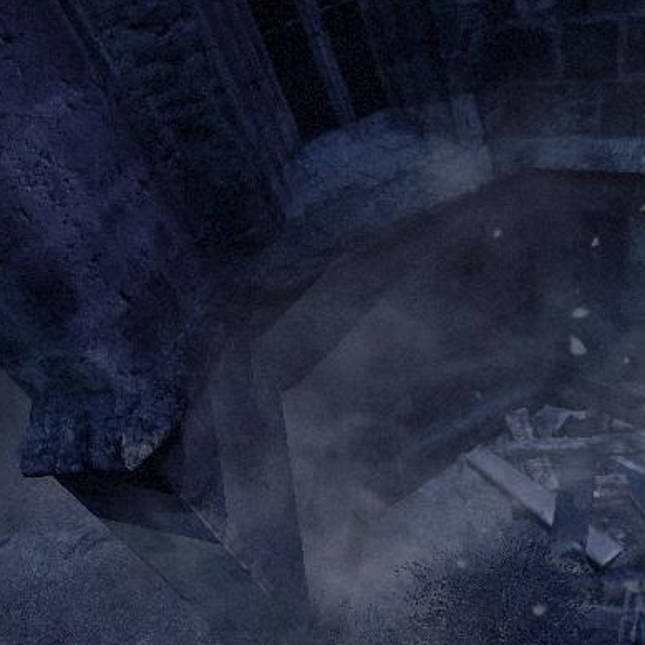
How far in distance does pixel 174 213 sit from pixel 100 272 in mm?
663

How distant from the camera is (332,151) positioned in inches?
138

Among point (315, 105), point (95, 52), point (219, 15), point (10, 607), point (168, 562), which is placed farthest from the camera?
point (10, 607)

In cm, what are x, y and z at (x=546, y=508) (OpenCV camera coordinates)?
(165, 136, 368)

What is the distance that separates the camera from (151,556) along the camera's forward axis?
317cm

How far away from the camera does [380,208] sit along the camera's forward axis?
333 cm

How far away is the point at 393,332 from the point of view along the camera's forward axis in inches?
147

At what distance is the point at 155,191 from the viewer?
2905 mm

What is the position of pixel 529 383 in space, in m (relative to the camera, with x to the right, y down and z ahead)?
(1.88, 0.55, 4.55)

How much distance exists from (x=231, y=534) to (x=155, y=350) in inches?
42.4

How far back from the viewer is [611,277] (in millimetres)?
3459

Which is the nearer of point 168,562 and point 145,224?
point 145,224

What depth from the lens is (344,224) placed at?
330 centimetres

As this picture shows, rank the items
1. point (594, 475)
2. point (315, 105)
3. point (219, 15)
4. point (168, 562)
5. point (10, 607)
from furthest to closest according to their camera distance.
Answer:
1. point (10, 607)
2. point (594, 475)
3. point (315, 105)
4. point (168, 562)
5. point (219, 15)

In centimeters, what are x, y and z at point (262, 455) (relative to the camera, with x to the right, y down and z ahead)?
(-34, 81, 333)

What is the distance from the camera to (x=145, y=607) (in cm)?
432

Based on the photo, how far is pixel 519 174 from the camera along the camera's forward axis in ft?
11.5

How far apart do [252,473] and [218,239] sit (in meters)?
1.37

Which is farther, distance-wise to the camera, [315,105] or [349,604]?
[349,604]

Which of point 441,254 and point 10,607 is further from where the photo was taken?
point 10,607

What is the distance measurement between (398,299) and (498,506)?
1877mm

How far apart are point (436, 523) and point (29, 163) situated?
11.8 feet

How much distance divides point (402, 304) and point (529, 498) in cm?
176
